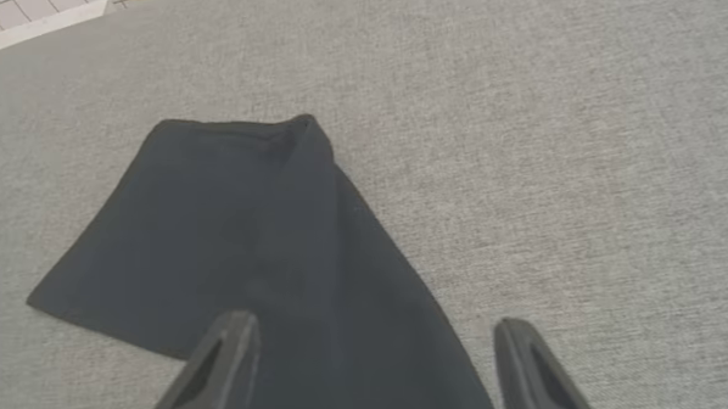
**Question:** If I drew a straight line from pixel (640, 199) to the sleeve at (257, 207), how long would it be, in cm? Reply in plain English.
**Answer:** In the real scene, pixel (640, 199) and the sleeve at (257, 207) are separated by 13.5 cm, point to point.

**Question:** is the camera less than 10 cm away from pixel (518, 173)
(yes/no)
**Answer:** no

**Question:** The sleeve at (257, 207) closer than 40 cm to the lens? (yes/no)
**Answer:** yes

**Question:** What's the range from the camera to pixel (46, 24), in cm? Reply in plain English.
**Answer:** The distance from the camera to pixel (46, 24) comes out to 89.4 cm.

